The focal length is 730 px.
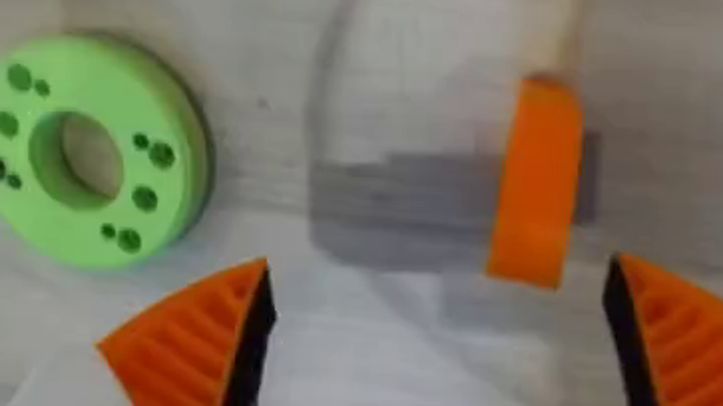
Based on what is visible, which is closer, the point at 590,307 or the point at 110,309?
the point at 590,307

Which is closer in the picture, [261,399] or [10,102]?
[10,102]

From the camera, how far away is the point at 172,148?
0.273 m

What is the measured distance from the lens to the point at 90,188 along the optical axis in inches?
12.03

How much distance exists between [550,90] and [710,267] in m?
0.092

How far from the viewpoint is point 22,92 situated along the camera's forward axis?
11.02 inches

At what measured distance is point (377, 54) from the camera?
0.876 ft

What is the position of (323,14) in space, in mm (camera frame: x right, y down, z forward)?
(-13, -67, 267)

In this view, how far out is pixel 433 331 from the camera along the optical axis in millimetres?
295

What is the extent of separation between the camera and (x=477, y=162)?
0.270m

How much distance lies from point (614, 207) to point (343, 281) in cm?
11.0

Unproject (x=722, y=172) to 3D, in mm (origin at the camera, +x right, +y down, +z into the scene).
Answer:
(129, -11, 252)

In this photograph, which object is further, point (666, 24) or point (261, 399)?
point (261, 399)

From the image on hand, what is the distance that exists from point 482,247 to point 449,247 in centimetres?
1.3

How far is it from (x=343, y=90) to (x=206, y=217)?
7.9cm

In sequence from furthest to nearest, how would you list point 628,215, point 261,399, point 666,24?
1. point 261,399
2. point 628,215
3. point 666,24

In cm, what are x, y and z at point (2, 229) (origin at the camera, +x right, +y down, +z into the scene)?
(-15.2, 1.2, 32.3)

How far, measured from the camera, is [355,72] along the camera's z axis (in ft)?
0.888

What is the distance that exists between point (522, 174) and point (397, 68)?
8.1cm

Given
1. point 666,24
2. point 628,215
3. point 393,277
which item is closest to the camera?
point 666,24

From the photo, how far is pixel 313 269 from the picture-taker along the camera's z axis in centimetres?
29.8

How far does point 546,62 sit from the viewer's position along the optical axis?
255mm

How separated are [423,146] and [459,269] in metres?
0.051
